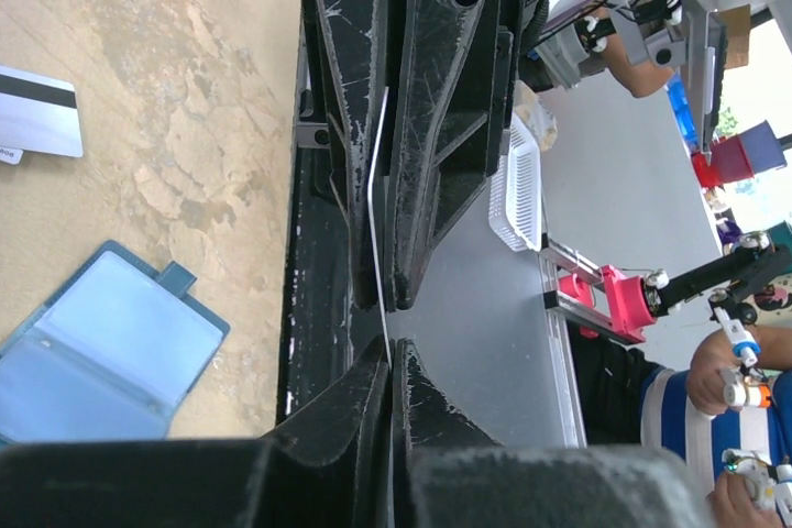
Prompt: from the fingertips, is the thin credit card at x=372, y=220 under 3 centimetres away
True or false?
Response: false

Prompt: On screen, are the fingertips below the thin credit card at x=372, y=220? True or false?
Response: true

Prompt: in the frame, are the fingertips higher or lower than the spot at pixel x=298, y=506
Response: higher

